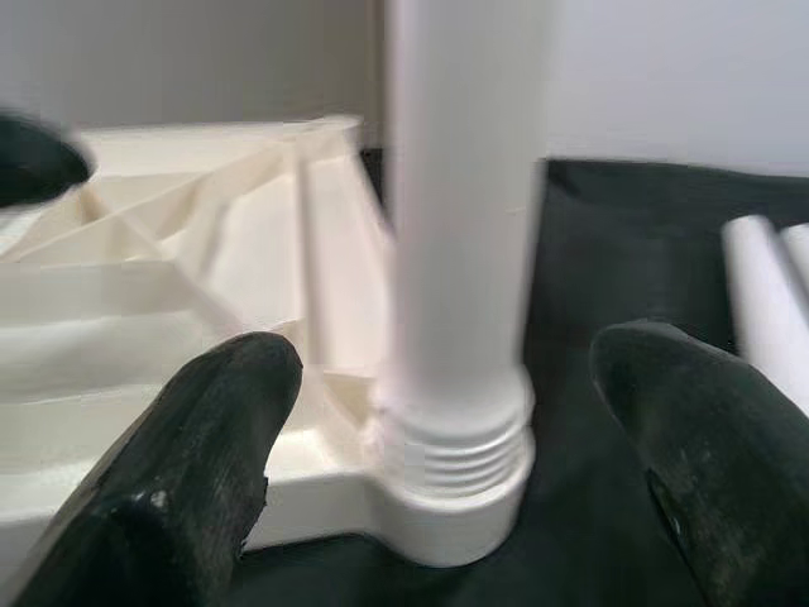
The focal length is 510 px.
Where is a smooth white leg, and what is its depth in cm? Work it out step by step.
Location: (453, 397)
Edges: (394, 279), (525, 284)
Size in pixels = √((525 - 394)² + (284 - 279)²) = 131 px
Actual size ≈ 3.7 cm
Depth = focal length × actual size / size in pixels = 510 × 3.7 / 131 = 14.4 cm
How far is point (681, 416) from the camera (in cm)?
7.3
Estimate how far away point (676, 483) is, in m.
0.073
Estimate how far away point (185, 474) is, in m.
0.060
